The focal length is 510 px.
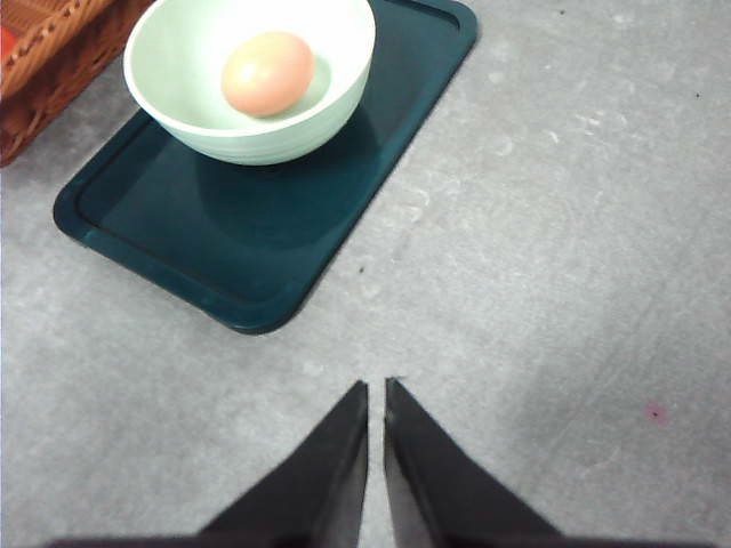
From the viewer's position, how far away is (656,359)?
25.2cm

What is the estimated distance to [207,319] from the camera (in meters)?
0.272

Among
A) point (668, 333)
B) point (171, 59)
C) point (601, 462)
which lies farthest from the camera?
point (171, 59)

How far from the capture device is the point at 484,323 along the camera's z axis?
26.4cm

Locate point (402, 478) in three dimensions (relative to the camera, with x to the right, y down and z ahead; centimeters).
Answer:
(0.5, 3.6, 9.0)

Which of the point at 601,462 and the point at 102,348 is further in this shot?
the point at 102,348

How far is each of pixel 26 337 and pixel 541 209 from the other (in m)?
0.286

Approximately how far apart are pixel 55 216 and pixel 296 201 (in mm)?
137

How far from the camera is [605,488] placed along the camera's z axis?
0.749 feet

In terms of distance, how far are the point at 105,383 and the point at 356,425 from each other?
208 mm

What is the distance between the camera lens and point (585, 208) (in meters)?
0.291

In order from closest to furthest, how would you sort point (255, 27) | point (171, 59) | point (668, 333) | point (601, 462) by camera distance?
point (601, 462) → point (668, 333) → point (171, 59) → point (255, 27)

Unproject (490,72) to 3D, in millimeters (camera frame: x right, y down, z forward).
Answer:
(75, -131, 338)

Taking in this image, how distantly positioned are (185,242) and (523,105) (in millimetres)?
220

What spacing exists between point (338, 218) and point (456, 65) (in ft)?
0.443

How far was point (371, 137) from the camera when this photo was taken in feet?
1.036

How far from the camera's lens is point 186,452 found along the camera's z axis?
0.796 ft

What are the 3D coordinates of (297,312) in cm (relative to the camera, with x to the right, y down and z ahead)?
(-4.1, 2.1, 27.1)

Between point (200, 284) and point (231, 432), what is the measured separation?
0.078 meters

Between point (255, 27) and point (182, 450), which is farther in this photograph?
point (255, 27)

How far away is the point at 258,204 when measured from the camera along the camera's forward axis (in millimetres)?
298

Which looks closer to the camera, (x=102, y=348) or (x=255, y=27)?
(x=102, y=348)

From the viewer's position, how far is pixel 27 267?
0.290 metres
